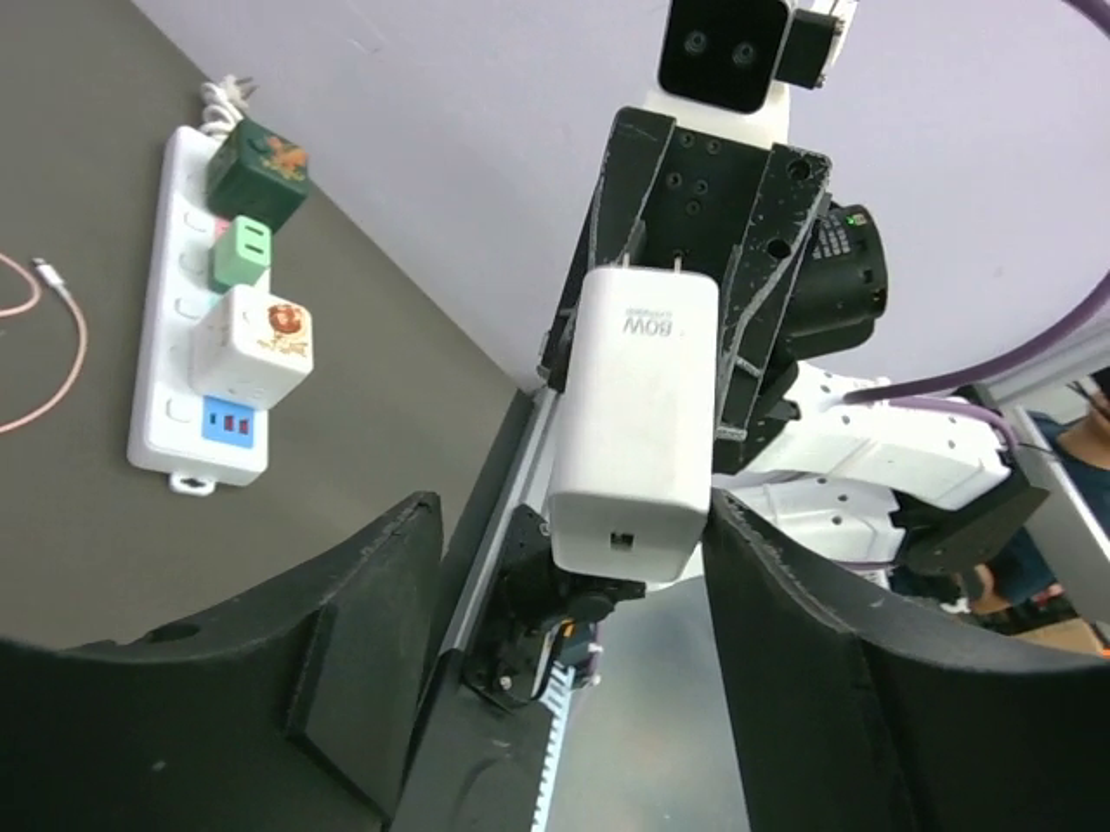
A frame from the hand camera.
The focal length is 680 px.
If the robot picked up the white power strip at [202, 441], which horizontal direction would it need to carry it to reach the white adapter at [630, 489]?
right
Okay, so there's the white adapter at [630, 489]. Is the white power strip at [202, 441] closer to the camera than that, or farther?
farther
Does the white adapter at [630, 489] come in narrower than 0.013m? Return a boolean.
false
